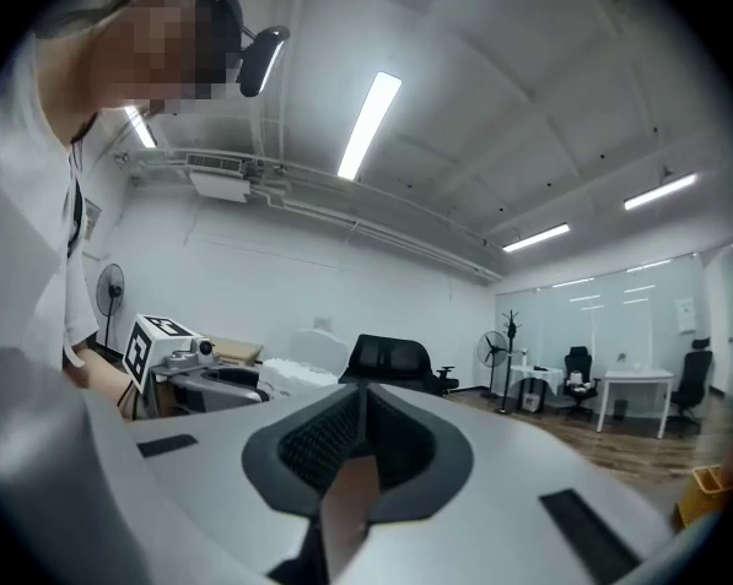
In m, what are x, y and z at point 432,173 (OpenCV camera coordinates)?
(1.089, -1.953, 2.644)

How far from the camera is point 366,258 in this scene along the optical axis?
10.460 feet

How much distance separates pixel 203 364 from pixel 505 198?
4.140 m

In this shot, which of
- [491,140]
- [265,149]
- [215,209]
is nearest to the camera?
[491,140]

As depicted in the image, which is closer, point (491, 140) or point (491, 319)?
point (491, 140)

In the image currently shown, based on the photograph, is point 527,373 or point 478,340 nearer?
point 527,373

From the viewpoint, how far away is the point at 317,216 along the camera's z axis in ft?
8.409

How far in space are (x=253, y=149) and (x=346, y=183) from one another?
60.53 inches

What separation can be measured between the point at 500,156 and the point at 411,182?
4.841ft

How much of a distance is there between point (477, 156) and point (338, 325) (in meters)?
3.218

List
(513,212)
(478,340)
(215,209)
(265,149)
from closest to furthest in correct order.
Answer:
(265,149), (215,209), (513,212), (478,340)

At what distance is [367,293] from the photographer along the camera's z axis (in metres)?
3.069

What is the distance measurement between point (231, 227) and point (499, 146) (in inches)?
157.70

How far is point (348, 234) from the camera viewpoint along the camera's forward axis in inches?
123.98

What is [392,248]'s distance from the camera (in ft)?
11.252

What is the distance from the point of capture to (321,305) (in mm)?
2756

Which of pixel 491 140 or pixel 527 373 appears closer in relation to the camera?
pixel 491 140

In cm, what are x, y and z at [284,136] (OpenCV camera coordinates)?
(-107.2, -205.3, 188.5)

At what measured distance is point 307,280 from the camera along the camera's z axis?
2754 mm

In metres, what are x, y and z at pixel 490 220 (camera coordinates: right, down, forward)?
(2.590, -1.516, 3.318)

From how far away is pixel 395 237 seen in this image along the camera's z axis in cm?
295.7

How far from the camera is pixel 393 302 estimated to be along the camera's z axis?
3215 millimetres

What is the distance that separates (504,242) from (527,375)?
301.7 cm
